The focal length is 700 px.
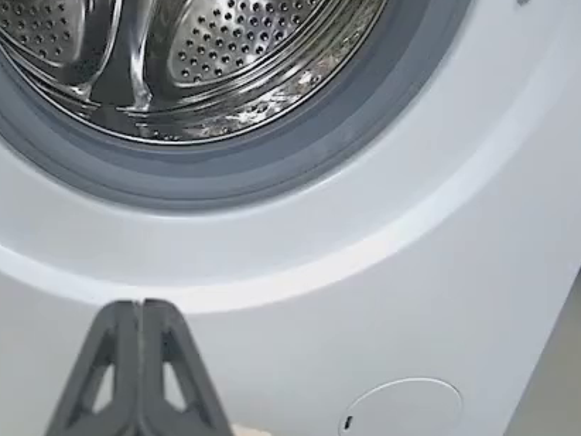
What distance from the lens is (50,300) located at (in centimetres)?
49.0

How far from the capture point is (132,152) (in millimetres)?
489

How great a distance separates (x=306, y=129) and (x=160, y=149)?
10.4 cm

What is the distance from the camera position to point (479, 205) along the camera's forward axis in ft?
1.744

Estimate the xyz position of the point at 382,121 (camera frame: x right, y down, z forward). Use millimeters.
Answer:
(59, -65, 497)

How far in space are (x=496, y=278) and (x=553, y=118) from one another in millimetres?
133

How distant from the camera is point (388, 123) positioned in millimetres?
500

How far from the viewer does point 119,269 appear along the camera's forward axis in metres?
0.508

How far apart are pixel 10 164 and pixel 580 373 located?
703 mm

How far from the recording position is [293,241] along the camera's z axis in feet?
1.748

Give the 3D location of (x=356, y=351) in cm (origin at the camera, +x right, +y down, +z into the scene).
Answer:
(5.2, 11.1, 58.6)

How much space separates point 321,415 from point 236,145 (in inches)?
10.38

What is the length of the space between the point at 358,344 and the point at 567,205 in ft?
0.607

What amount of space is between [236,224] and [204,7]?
0.351 meters

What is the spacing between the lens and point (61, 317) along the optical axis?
501 mm

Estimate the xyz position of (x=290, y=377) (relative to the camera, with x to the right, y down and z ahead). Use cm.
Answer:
(-0.1, 13.5, 58.7)

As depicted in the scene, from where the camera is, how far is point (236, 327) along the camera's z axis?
0.544m

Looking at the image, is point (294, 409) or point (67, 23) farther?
point (67, 23)

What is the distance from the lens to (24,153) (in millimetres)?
448
